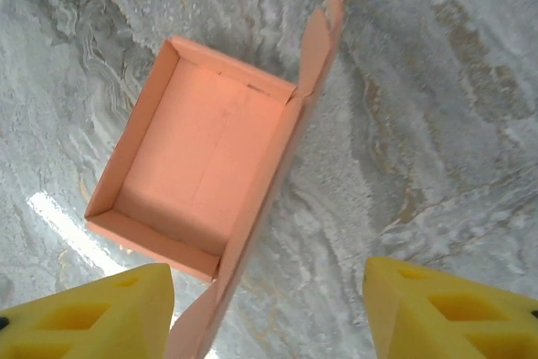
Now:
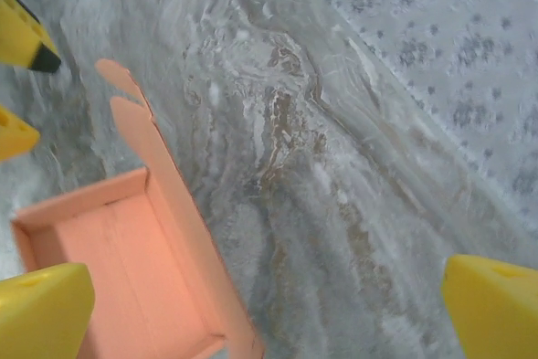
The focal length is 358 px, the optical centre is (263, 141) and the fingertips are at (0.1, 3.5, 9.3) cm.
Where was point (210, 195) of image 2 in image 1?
[276, 48]
